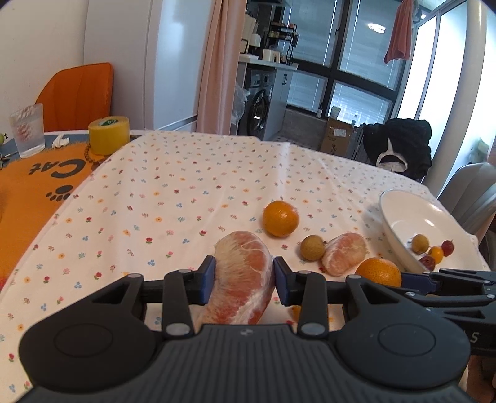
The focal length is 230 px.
With the camera at the origin and axes x right, y up, z forward, what are the coordinates of the yellow tape roll in millimeters? Answer: [-232, 125, 329]
Output the position of the peeled pomelo segment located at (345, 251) relative to the camera: x, y, z in millimeters, axes x right, y up, z forward. Answer: [102, -45, 217]
